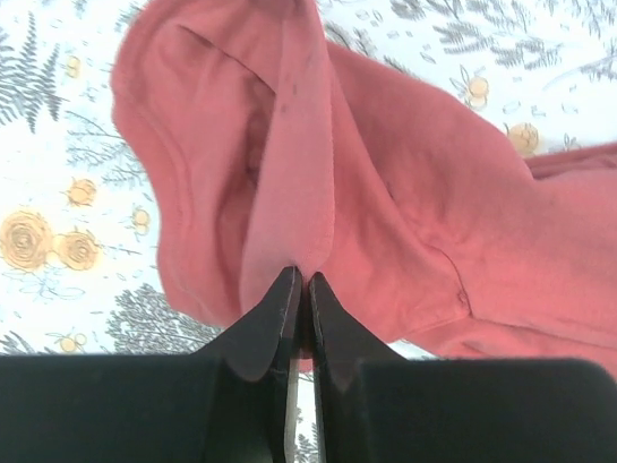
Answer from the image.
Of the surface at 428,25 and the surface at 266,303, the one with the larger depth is the surface at 428,25.
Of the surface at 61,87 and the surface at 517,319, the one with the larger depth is the surface at 61,87.
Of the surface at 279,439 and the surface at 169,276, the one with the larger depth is the surface at 169,276.
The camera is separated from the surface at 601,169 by 21.6cm.
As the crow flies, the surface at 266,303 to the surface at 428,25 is 21.0cm.
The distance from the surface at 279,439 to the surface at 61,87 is 30.4cm.
